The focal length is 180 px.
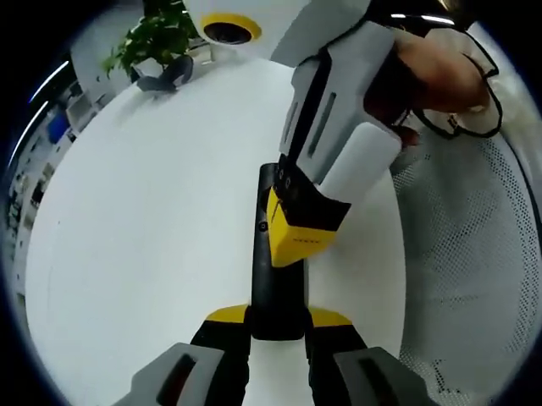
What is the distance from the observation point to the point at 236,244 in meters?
0.148

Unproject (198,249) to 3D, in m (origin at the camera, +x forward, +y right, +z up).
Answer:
(0.145, -0.072, -0.030)

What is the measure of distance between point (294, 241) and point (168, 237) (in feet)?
0.423

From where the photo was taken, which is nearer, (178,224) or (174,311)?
(174,311)

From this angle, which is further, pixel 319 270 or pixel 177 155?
pixel 177 155

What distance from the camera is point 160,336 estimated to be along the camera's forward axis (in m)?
0.107

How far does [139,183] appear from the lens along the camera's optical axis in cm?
17.8

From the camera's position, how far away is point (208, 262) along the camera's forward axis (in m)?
0.140

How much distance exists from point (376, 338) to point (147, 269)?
0.717ft

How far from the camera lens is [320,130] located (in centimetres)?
6.3

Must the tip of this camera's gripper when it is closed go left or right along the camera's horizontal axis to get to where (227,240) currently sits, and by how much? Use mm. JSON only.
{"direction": "left", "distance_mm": 43}

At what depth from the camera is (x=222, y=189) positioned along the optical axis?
17.3cm

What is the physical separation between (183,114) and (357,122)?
31.4 cm

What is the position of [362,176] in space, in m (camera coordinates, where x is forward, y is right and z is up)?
(0.058, 0.029, 0.014)

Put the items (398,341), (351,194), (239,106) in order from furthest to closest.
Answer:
(239,106) > (398,341) > (351,194)

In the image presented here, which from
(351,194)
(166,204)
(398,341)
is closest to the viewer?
(351,194)

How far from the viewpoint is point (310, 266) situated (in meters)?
0.140

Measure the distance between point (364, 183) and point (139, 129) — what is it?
0.387 metres

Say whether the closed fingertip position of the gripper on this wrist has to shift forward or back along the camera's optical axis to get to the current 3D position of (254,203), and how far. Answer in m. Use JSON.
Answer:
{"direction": "forward", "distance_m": 0.041}

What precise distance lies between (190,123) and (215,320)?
27.3 cm

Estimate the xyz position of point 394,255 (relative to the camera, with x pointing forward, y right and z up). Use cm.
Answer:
(14.3, 10.9, -3.8)

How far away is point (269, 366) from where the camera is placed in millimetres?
103

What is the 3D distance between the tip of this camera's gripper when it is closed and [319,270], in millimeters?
38

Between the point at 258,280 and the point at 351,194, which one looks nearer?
the point at 351,194

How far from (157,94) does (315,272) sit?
0.521 m

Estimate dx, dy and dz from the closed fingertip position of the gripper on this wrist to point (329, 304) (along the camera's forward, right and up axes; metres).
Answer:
(0.002, 0.042, -0.020)

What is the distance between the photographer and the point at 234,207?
0.163 meters
